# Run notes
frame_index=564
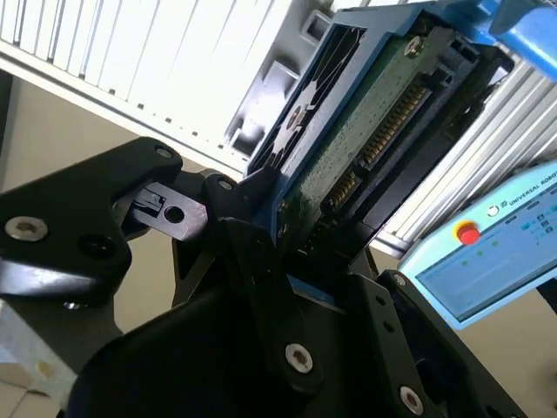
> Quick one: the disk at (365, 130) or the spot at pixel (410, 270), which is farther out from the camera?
The spot at pixel (410, 270).
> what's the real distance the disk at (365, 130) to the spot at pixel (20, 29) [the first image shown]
51.7 cm.
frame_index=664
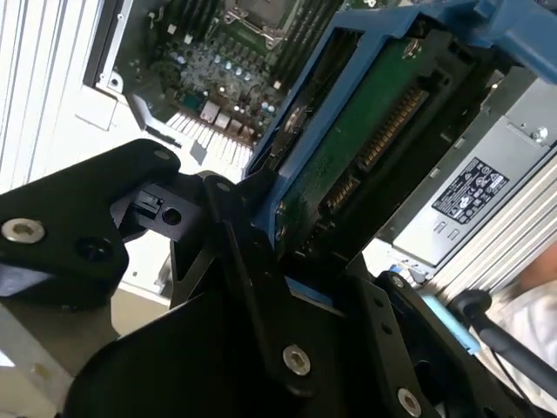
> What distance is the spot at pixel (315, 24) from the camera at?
41.2 cm.
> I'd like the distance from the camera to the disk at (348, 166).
10.2 cm.
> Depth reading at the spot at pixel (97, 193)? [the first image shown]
8.2 cm.
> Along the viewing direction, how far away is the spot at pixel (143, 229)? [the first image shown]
10.7 cm.
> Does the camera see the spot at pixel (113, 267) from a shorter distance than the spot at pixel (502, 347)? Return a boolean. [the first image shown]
True
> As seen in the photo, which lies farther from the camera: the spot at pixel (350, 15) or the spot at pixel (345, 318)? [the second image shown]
The spot at pixel (350, 15).
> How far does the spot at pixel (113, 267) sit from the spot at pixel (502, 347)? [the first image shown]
257.0 cm.
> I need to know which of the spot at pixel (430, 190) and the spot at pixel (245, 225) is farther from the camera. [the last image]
The spot at pixel (430, 190).
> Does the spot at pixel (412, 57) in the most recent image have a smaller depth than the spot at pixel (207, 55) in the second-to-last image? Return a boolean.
True
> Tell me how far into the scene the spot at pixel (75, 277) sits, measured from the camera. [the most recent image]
6.2 cm.
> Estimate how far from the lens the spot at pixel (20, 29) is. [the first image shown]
42.7 cm.
